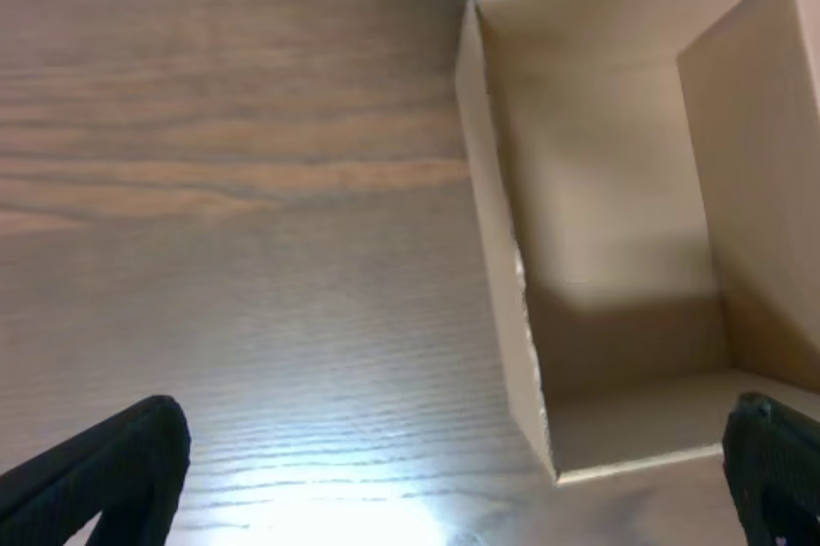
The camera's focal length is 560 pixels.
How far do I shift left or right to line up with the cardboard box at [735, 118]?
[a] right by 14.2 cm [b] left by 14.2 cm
[a]
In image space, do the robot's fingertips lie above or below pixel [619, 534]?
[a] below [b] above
[b]
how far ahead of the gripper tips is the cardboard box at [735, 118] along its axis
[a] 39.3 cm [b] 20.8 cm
[b]
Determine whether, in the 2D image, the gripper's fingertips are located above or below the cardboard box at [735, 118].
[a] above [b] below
[b]
